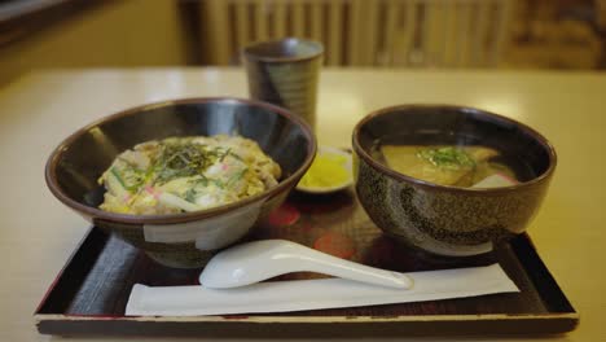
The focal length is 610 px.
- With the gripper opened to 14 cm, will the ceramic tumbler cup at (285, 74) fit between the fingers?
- Yes.
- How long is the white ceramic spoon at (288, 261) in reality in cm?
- close to 12.1 cm
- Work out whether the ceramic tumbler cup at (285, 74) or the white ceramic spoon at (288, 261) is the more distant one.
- That would be the ceramic tumbler cup.
